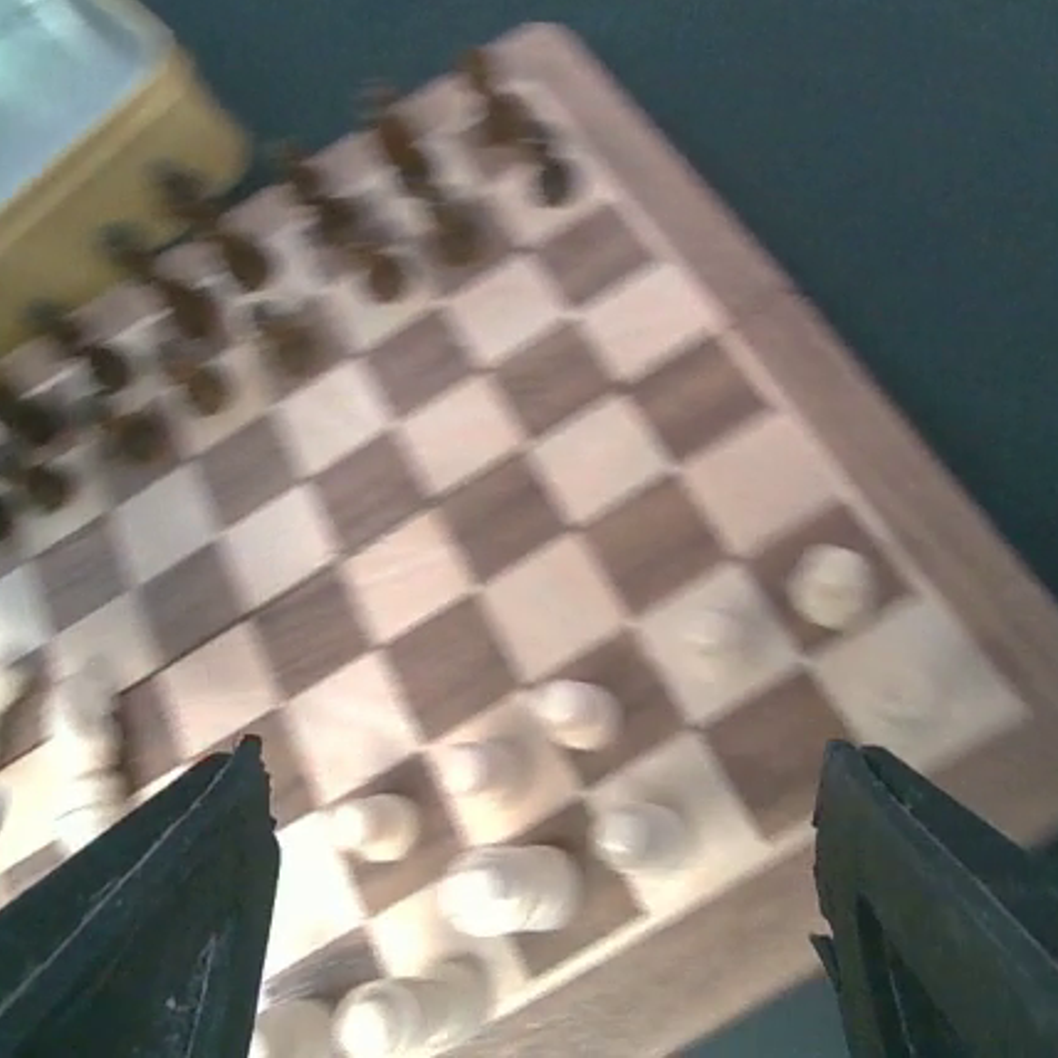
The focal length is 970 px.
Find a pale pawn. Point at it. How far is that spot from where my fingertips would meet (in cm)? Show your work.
Where the fingertips would meet: pixel (544, 804), depth ≈ 9.6 cm
Pale pawn: pixel (503, 891), depth ≈ 17.5 cm
Forward = object depth - fingertip depth = 17.5 - 9.6 = 7.9 cm
Right of the fingertips ≈ -0.5 cm
Down from the fingertips ≈ 4.4 cm
Straight-line distance = sqrt(forward^2 + right^2 + down^2) = sqrt(7.9^2 + (-0.5)^2 + 4.4^2) = 9.1 cm
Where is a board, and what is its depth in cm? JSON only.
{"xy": [562, 453], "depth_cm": 26.5}
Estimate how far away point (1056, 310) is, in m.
0.268
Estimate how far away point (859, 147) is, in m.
0.307
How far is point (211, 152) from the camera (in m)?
0.366
